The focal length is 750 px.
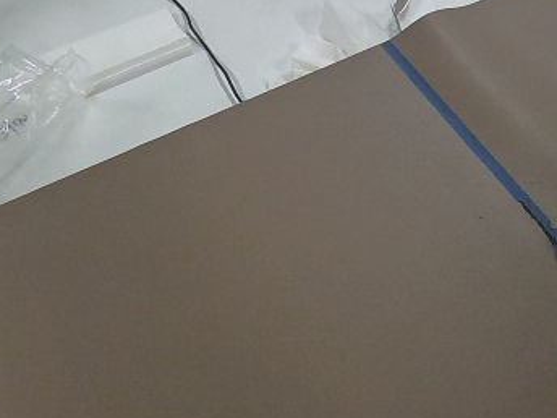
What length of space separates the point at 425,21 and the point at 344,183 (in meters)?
0.194

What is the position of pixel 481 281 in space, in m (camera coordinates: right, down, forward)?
(0.142, 0.051, 0.522)

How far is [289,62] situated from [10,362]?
42.6 cm

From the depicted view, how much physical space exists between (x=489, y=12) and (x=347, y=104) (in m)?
0.171

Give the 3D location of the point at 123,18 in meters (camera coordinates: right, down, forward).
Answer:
(-0.176, -0.218, 0.869)

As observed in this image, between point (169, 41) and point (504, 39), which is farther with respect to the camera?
point (169, 41)

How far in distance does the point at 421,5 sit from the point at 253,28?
19.3 cm

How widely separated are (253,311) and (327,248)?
0.071 meters

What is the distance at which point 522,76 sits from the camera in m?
0.624

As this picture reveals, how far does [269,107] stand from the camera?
633mm

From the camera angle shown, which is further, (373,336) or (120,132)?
(120,132)

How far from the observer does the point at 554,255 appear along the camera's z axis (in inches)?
20.75

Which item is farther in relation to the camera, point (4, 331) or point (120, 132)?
point (120, 132)

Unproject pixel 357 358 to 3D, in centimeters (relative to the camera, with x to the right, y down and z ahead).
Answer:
(5.2, 9.9, 50.1)

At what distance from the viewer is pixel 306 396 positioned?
19.32 inches

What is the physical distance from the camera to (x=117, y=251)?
1.860ft

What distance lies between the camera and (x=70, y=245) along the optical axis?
1.886 ft

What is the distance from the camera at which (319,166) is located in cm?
59.2

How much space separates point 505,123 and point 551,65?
79mm

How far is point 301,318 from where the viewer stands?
1.709 feet

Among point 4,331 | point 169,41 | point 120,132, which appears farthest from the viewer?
point 169,41

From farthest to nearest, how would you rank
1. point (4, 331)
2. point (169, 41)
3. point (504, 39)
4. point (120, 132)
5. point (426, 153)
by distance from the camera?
point (169, 41) → point (120, 132) → point (504, 39) → point (426, 153) → point (4, 331)

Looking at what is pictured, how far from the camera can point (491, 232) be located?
0.543 m
